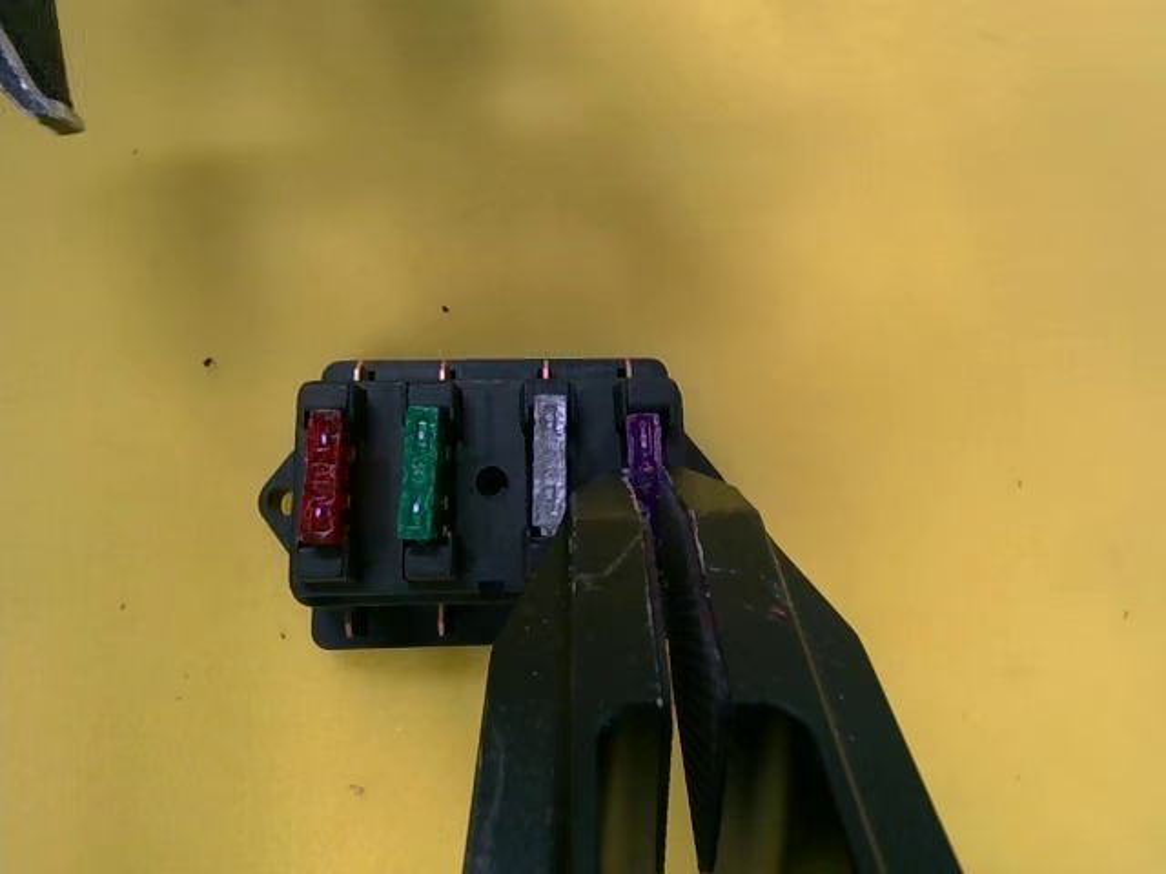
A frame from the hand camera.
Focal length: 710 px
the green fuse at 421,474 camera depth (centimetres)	11.6
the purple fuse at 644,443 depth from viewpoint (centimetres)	11.6
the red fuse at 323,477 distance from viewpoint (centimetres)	11.7
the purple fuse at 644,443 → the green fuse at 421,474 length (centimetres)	3.6
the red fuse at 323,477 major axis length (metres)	0.023
